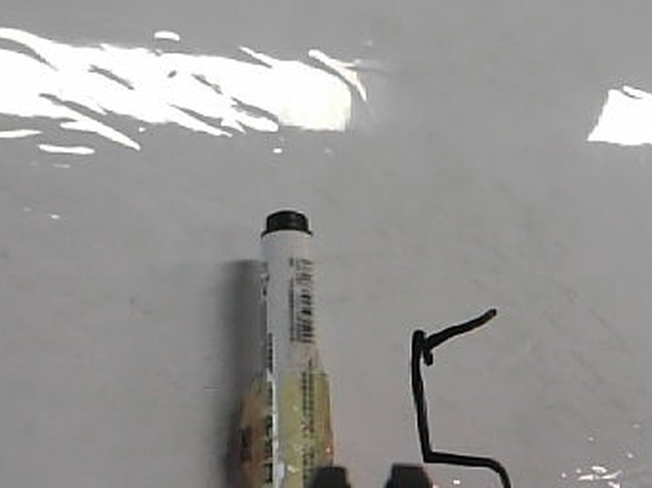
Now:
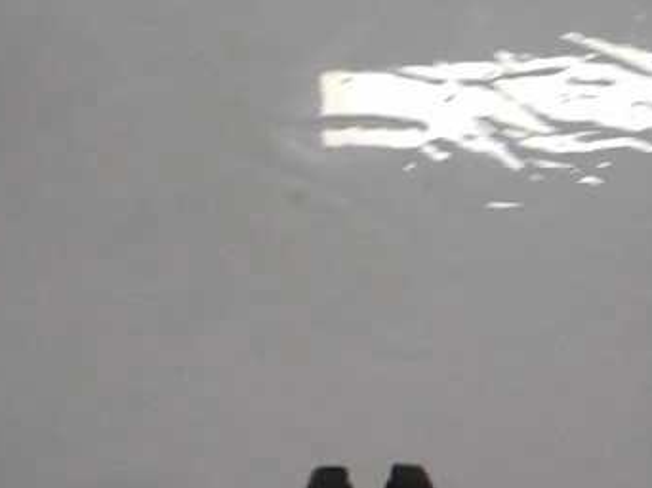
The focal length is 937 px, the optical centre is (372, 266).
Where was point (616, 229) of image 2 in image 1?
[79, 308]
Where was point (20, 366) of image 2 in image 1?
out of view
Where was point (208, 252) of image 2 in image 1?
out of view
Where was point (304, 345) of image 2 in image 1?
out of view
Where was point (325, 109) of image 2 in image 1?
out of view
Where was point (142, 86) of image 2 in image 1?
out of view
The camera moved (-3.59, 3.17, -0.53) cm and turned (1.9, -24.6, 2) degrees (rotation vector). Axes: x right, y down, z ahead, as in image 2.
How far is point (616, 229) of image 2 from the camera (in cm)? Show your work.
Same point in image 1: (79, 308)
Lens distortion: small
With the camera's turn undone = (79, 308) rotated by (-1.9, 24.6, -2) degrees = (493, 340)
Shift in x = 493 - 616 = -123 px
Pixels from centre = 493 - 372 = 121 px
Depth = (focal length × move right - pixels from centre × move ahead) / shift = (937 × (-3.59) - 121 × (-0.53)) / (-123) = (-3363.83 - (-64.13)) / (-123) = -3299.7 / (-123) = 26.8 cm
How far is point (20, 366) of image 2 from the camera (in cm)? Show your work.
Same point in image 1: out of view, so can't triangulate
Depth ≈ 24.6 cm
